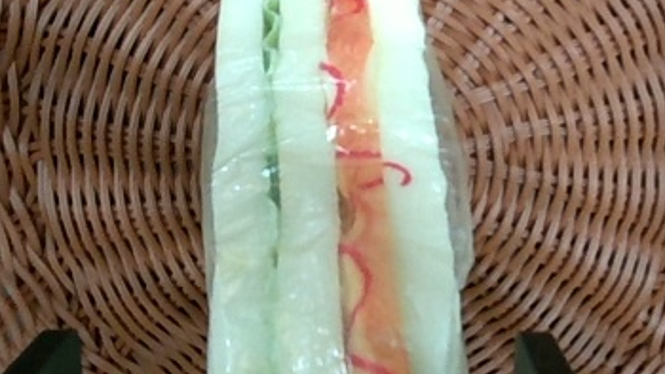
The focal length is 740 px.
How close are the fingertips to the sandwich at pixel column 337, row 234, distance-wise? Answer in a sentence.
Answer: The sandwich at pixel column 337, row 234 is 0.033 m away.
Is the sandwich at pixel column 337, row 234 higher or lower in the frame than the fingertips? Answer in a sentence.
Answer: In the frame, the sandwich at pixel column 337, row 234 appears higher than the fingertips.
